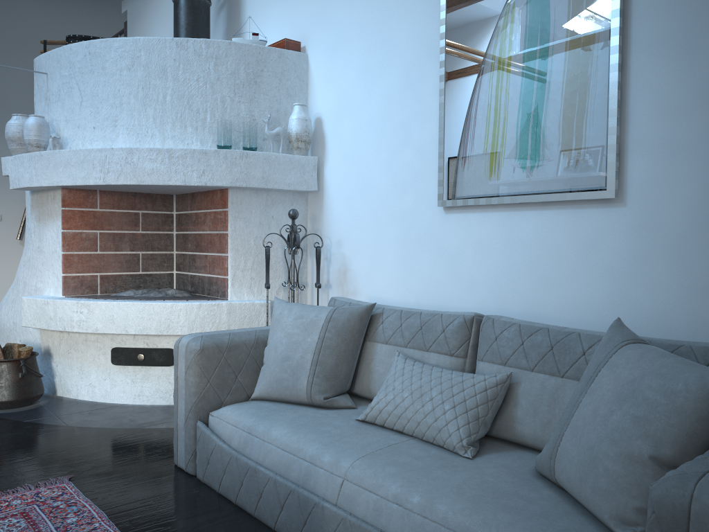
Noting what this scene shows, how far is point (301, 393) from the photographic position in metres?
2.57

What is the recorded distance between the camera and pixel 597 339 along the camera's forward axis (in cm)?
197

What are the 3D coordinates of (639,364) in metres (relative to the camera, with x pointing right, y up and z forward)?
(0.74, -0.26, 1.60)

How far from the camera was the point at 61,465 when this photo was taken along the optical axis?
2.81m

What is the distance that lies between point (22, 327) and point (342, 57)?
2895 mm

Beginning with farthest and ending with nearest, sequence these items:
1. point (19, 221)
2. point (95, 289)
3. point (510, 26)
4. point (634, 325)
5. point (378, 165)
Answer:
point (19, 221) → point (95, 289) → point (378, 165) → point (510, 26) → point (634, 325)

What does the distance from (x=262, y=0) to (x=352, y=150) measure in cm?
163

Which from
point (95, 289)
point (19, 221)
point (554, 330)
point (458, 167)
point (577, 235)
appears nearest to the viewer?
point (554, 330)

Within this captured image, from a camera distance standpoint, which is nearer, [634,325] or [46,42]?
[634,325]

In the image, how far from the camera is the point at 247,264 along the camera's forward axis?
156 inches

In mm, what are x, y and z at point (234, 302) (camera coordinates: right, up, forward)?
(-750, -227, 3835)

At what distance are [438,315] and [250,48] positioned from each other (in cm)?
239

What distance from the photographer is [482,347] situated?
2286 millimetres

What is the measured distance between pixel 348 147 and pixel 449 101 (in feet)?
2.84

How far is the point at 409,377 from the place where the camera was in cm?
228

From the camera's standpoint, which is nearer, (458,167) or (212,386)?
(212,386)

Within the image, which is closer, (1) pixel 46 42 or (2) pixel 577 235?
(2) pixel 577 235

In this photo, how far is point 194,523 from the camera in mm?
2253

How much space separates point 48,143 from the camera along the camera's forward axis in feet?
13.2

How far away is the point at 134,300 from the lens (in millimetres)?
3845

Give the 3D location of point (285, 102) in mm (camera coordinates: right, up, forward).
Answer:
(-458, 1083, 4080)

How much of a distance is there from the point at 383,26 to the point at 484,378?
2.32m

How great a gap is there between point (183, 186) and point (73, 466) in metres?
1.74
